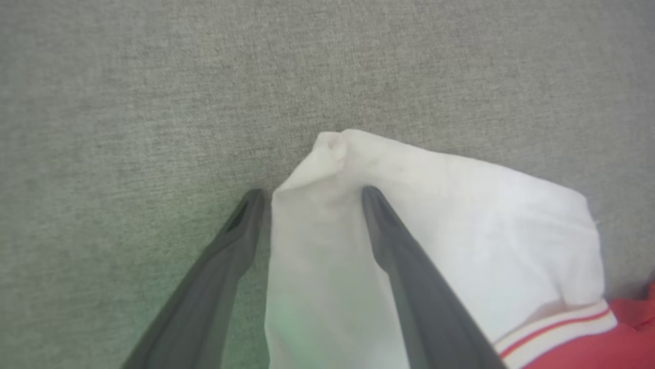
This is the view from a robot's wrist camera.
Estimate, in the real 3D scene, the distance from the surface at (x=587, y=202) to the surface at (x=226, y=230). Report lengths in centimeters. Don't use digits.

Seventeen centimetres

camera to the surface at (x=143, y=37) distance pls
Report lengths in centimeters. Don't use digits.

Ten centimetres

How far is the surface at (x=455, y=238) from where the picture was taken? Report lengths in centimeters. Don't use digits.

Eleven centimetres

